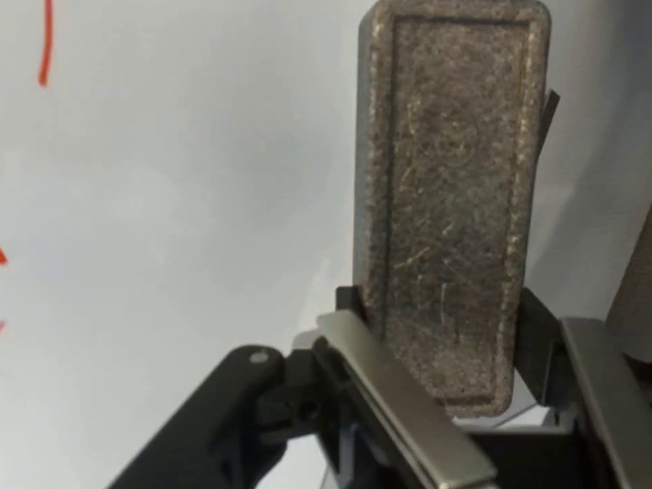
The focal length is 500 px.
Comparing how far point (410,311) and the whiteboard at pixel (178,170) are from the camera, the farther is the whiteboard at pixel (178,170).
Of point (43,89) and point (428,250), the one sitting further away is point (43,89).
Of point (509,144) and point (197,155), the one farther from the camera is point (197,155).
